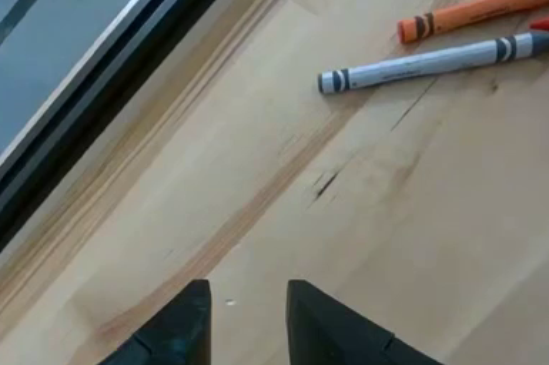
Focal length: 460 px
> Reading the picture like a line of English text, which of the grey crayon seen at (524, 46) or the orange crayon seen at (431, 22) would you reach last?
the grey crayon
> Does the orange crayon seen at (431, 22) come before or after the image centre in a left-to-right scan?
after
